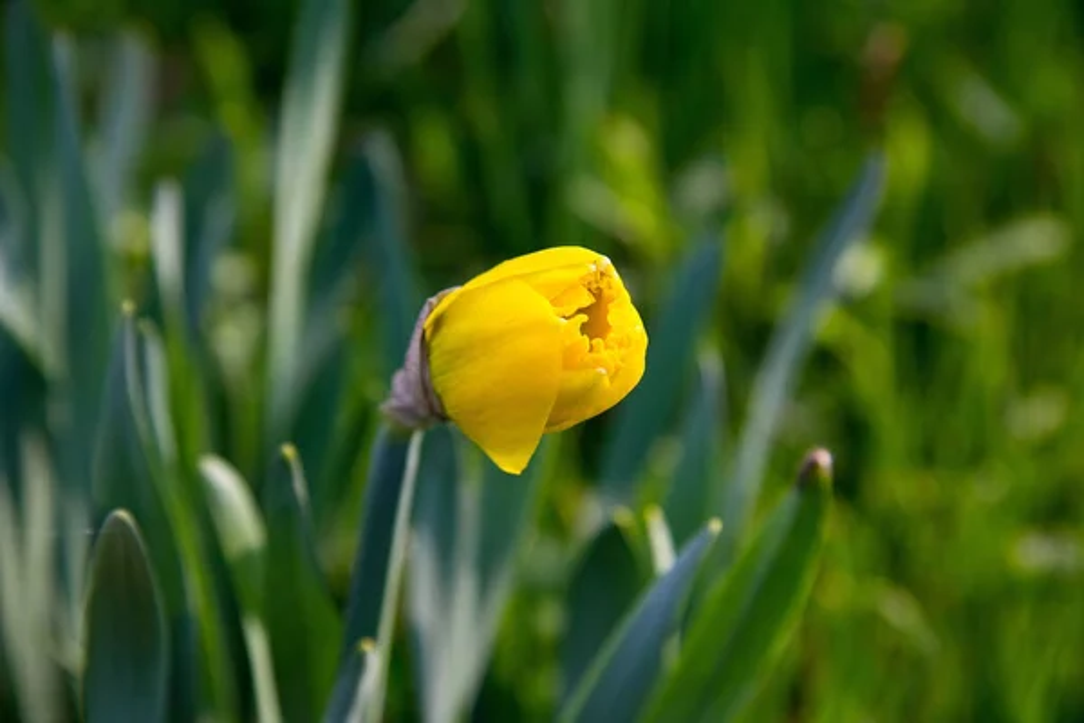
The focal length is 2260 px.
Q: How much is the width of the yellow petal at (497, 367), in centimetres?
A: 2.5 cm
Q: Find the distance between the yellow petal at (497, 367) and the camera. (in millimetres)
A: 428 mm
